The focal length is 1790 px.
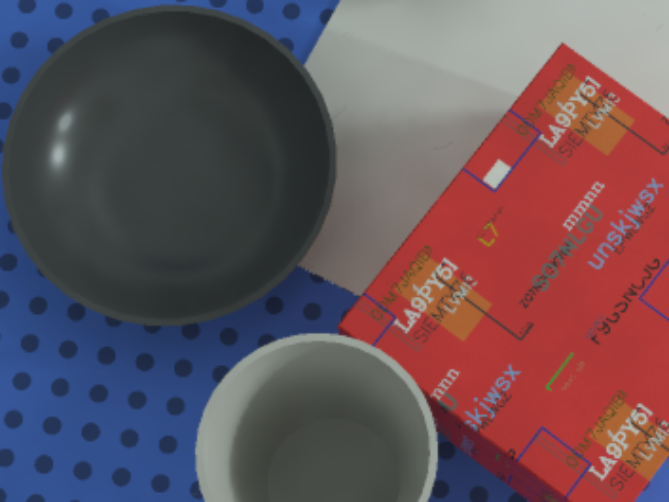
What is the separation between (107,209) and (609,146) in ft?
0.744

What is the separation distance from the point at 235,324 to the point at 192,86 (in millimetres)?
108

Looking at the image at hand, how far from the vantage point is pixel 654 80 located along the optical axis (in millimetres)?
796

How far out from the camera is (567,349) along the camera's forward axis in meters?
0.685

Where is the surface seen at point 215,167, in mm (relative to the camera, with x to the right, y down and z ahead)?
(-52, -37, 793)

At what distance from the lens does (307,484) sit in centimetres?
76.0

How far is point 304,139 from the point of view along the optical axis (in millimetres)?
781

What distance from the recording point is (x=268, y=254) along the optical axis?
2.536 feet

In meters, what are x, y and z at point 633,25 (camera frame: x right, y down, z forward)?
(0.135, -0.102, 0.802)

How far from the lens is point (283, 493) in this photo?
29.92 inches

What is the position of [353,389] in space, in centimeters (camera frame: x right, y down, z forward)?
(0.8, 5.6, 71.9)

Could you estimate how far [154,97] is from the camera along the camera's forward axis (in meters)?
0.801

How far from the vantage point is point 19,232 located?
0.760m

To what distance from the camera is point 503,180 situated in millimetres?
702
